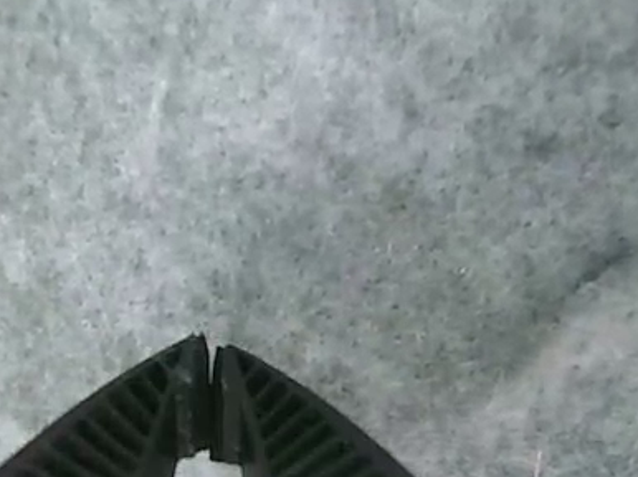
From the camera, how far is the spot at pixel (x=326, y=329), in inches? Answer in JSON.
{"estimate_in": 5.1}

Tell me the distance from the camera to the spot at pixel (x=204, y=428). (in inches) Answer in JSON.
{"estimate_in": 4.6}

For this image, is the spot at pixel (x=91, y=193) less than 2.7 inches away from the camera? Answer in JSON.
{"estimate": false}

